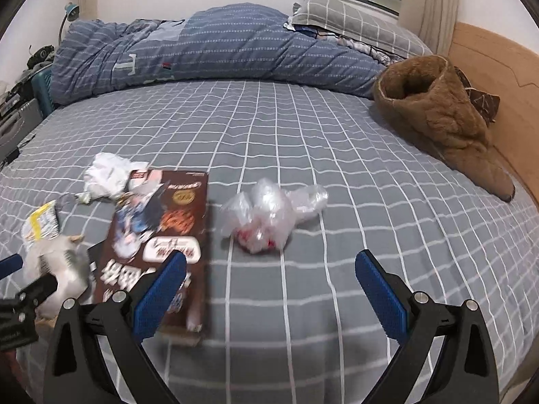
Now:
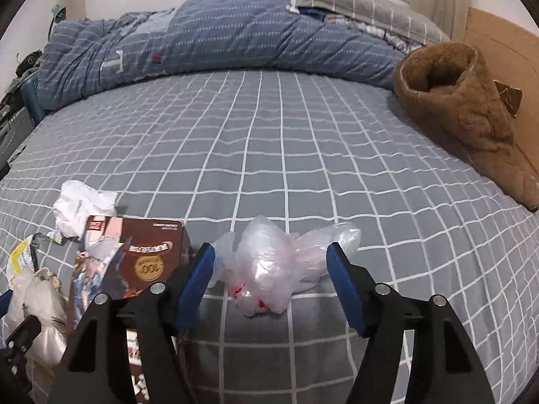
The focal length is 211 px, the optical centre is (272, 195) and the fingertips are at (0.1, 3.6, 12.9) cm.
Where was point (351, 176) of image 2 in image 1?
[330, 161]
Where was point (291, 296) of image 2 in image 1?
[288, 235]
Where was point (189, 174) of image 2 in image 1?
[203, 155]
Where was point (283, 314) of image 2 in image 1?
[283, 250]
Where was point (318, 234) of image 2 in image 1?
[301, 192]
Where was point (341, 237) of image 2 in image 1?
[316, 196]
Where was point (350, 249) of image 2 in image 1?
[320, 204]
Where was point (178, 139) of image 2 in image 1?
[192, 131]
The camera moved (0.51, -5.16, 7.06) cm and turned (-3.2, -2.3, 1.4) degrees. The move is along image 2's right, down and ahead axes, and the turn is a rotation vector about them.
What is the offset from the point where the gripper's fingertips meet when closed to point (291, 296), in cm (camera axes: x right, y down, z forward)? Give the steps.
Same point in image 1: (288, 235)
Lens distortion: too large to triangulate
Depth by eye ≈ 13.6 cm
Right of the camera ≈ 1.3 cm
Down from the camera ≈ 7.1 cm
Offset = (right, down, depth) − fingertips = (1.3, 7.1, 13.6) − (0.1, 3.6, 12.9) = (1.2, 3.5, 0.7) cm
Would the fingertips close on that exact spot? no
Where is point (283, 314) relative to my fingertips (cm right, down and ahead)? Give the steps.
Same point in image 1: (283, 250)
Lens distortion: too large to triangulate
Depth by eye ≈ 13.7 cm
Right of the camera ≈ 0.8 cm
Down from the camera ≈ 8.7 cm
Offset = (right, down, depth) − fingertips = (0.8, 8.7, 13.7) − (0.1, 3.6, 12.9) = (0.7, 5.1, 0.8) cm
Would the fingertips close on that exact spot? no
